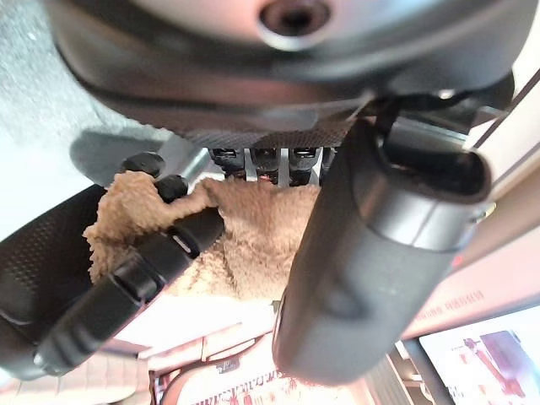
How far is pixel (479, 70) from me, looking through this camera, in millimeters?
46
What's the distance from my viewpoint to pixel (306, 240), in millimeters?
80
Pixel (67, 137) and pixel (333, 19): which one is nearer to the camera?
pixel (333, 19)
What distance separates pixel (261, 142) from the camera, in millimeters?
99
Does the camera see pixel (127, 242) at a greater distance than pixel (366, 372)?
Yes.
what is distance between pixel (333, 19) and pixel (306, 240)
In millimeters, please.
56
